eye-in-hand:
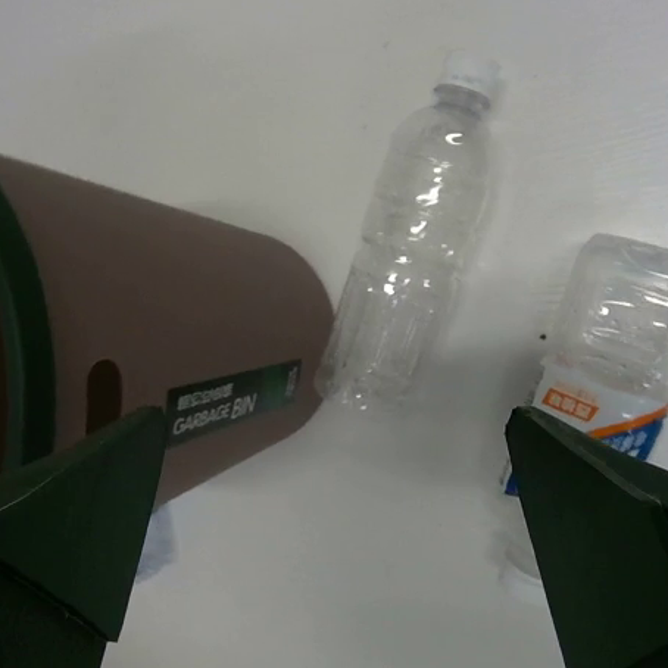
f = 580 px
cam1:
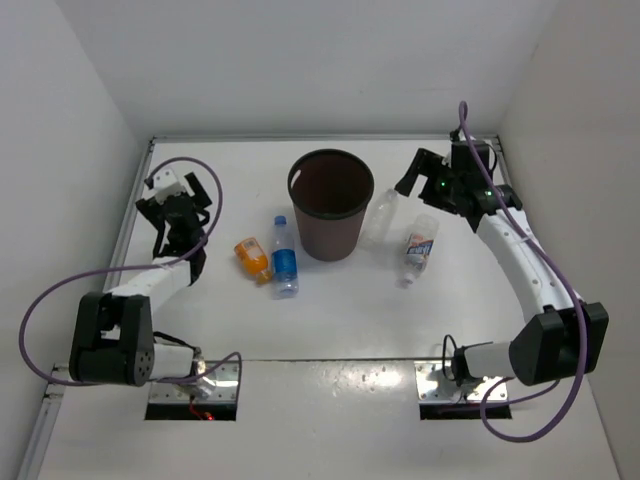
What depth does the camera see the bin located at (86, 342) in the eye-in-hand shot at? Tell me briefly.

Roughly 19.1 cm from the viewpoint.

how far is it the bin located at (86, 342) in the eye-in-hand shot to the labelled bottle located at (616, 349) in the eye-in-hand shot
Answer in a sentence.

I get 23.6 cm.

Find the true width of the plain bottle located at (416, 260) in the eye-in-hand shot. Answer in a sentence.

I'd say 6.8 cm.

